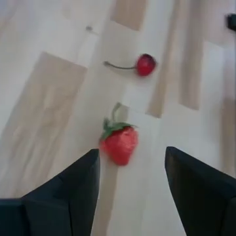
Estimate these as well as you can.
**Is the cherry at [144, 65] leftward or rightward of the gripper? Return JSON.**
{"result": "right"}

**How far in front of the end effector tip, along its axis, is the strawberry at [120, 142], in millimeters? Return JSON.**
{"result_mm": 56}

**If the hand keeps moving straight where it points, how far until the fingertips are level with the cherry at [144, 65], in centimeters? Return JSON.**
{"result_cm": 13}

